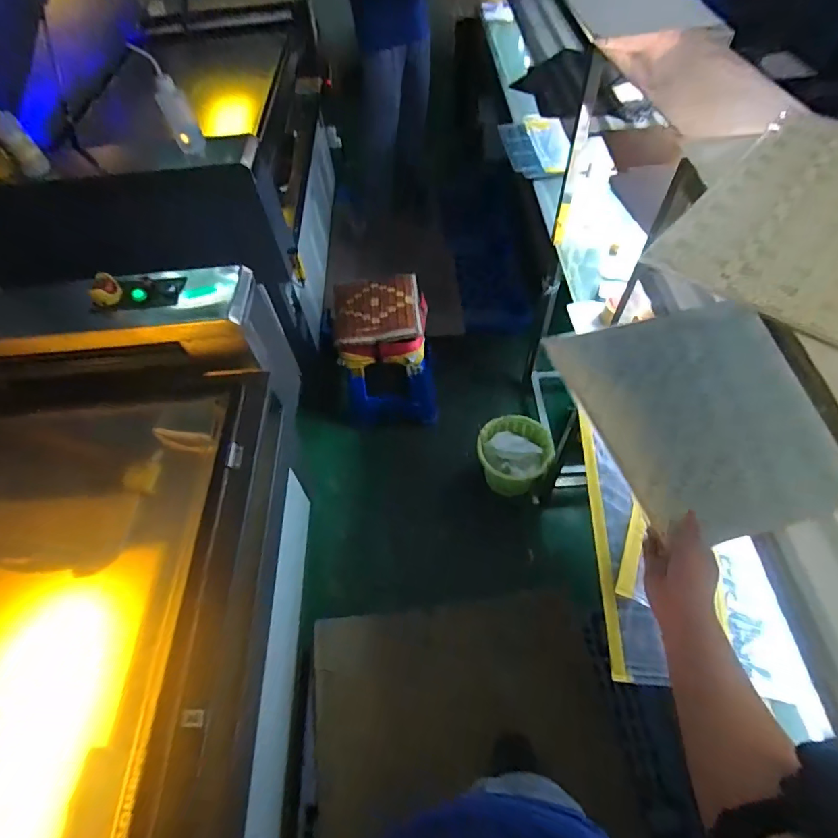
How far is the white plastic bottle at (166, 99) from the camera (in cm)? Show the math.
Opposite edges: (144, 49), (197, 155)
Physical span ≈ 28.9 cm
Span in pixels = √((197 − 144)² + (155 − 49)²) = 119 px
Focal length ≈ 460 px
Depth = focal length × physical span / span in pixels = 460 × 28.9 / 119 = 111.7 cm
